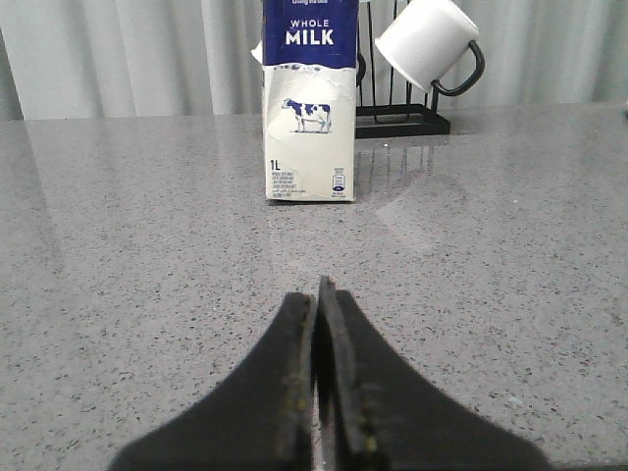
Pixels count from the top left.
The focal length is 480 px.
Of the spot at (x=151, y=377) and the bench at pixel (x=148, y=255), which lies nearer to the camera? -> spot at (x=151, y=377)
Tell me the distance between the camera and the spot at (x=218, y=310). Use centimeters. Number only. -> 27.1
what is distance of the spot at (x=601, y=147) to the camera
Use centimeters. Number only. -> 53.5
